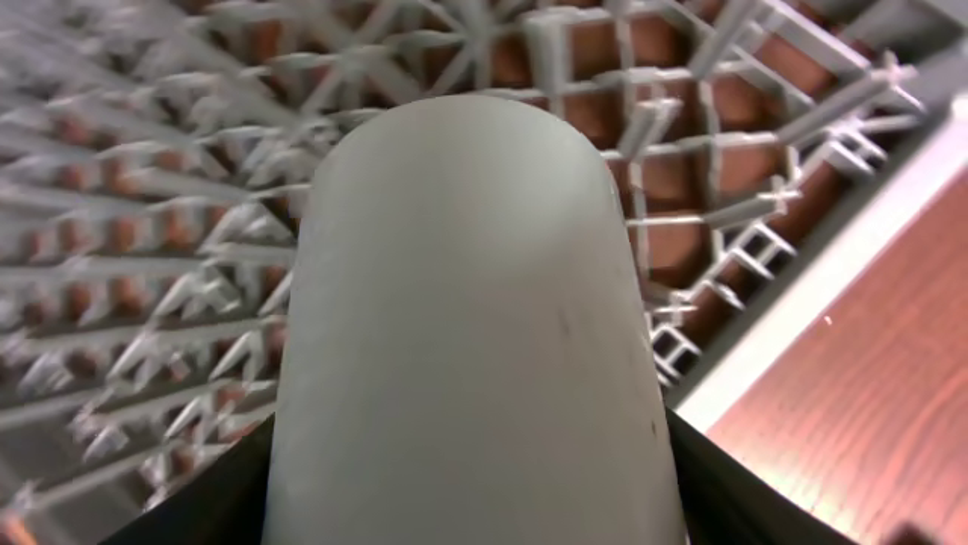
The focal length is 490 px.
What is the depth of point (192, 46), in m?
0.298
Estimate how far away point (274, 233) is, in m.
0.292
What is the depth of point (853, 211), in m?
0.220
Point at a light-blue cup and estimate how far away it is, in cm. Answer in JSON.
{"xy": [471, 333], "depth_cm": 6.7}
